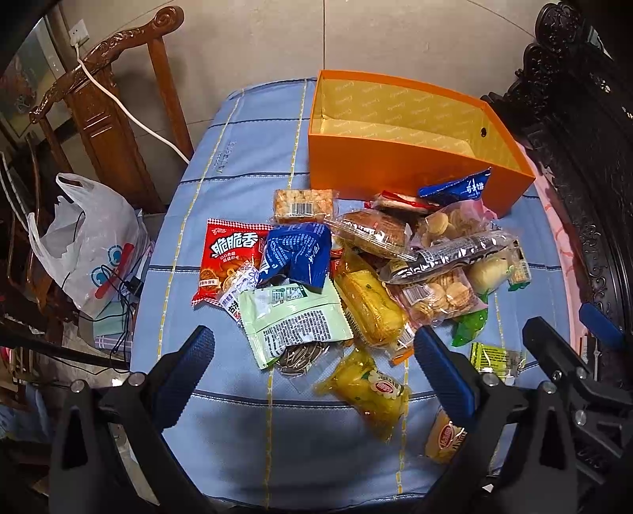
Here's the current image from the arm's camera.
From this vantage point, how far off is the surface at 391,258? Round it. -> About 23 cm
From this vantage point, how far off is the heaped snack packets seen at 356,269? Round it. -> About 24 cm
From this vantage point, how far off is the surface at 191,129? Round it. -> About 59 cm
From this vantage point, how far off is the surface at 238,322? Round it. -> About 26 cm
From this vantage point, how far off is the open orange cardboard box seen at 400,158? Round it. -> About 26 cm
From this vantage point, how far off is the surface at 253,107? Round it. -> About 45 cm
